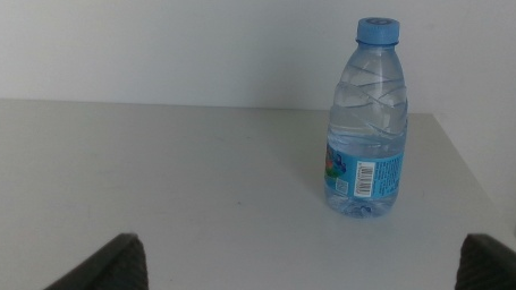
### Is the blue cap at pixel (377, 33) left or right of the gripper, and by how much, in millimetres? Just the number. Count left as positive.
-66

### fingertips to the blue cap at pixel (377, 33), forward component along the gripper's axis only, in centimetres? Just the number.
28.5

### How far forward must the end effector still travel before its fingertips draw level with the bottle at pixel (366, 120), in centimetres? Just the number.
28.5

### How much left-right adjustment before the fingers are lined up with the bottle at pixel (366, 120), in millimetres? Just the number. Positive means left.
-63

